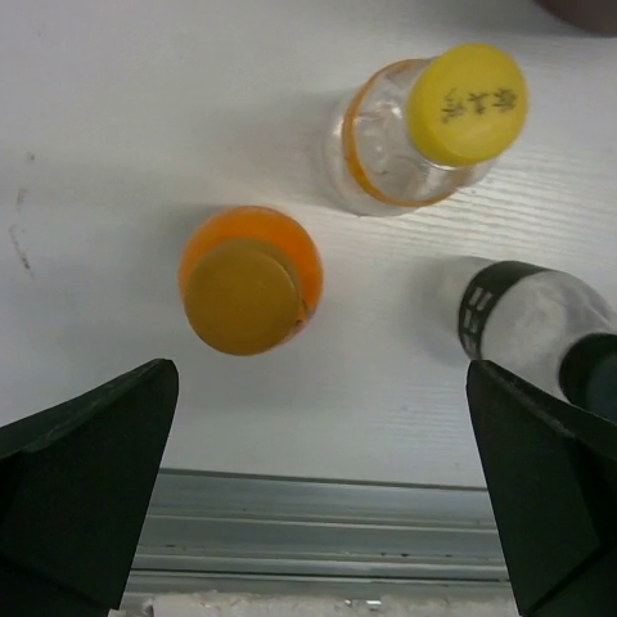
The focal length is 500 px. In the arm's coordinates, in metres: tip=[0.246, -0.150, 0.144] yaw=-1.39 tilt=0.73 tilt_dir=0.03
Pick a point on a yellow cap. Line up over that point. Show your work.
Yellow cap: pixel (467, 109)
Spot straight below the gripper: (297, 303)
Gap right in the picture ≈ 0.041 m
Gap up in the picture ≈ 0.074 m
Picture right, in the arm's axes = (cos(yaw), sin(yaw)) = (cos(-1.39), sin(-1.39)) = (0.180, -0.984)
Picture up, in the arm's axes = (-sin(yaw), cos(yaw)) = (0.984, 0.180)
Move = gap right × picture right + gap up × picture up = 0.041 × (0.180, -0.984) + 0.074 × (0.984, 0.180) = (0.080, -0.027) m
New position = tip + move = (0.246, -0.150) + (0.080, -0.027) = (0.326, -0.177) m
Distance to move = √(0.080² + (-0.027)²) = 0.084 m
Lined up to begin with (within 0.02 m)? 0.084 ≥ 0.02, so no
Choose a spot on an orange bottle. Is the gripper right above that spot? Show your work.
Orange bottle: pixel (250, 266)
Spot straight below the gripper: (297, 303)
Gap right in the picture ≈ -0.020 m
Gap up in the picture ≈ 0.029 m
Picture right, in the arm's axes = (cos(yaw), sin(yaw)) = (cos(-1.39), sin(-1.39)) = (0.180, -0.984)
Picture up, in the arm's axes = (-sin(yaw), cos(yaw)) = (0.984, 0.180)
Move = gap right × picture right + gap up × picture up = -0.020 × (0.180, -0.984) + 0.029 × (0.984, 0.180) = (0.025, 0.025) m
New position = tip + move = (0.246, -0.150) + (0.025, 0.025) = (0.271, -0.125) m
Distance to move = √(0.025² + 0.025²) = 0.035 m
Lined up (within 0.02 m)? 0.035 ≥ 0.02, so no
